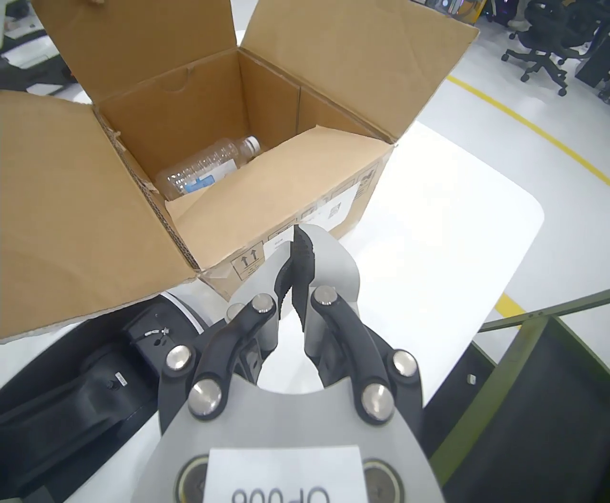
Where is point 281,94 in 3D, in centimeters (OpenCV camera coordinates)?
(-1.6, -21.8, 31.5)

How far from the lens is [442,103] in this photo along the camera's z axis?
1559 millimetres

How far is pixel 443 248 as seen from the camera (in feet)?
1.190

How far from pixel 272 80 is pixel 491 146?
1768 mm

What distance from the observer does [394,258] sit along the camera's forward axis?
35.6 cm

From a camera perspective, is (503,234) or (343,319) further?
(503,234)

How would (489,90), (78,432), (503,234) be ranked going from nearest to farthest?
(503,234)
(78,432)
(489,90)

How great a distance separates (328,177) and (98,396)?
2.465 ft

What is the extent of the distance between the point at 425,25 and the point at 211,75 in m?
0.299

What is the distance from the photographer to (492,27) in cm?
231.1

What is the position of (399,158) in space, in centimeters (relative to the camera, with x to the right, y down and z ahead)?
(21.8, -18.3, 45.2)

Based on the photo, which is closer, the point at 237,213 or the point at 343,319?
the point at 343,319

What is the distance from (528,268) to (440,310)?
1.222 m

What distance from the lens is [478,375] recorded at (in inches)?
27.67

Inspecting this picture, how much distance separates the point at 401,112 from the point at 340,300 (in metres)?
0.225

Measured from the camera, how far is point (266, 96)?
1.141ft

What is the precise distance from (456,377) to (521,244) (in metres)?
0.545

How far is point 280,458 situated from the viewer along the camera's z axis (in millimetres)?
48

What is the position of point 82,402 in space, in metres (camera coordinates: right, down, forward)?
(-0.510, 0.374, 0.526)

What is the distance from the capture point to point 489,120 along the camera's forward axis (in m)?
1.496

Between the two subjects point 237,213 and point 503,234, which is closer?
point 237,213

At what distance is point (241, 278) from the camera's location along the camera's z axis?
0.225 m

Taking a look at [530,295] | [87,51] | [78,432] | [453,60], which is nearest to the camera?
[453,60]
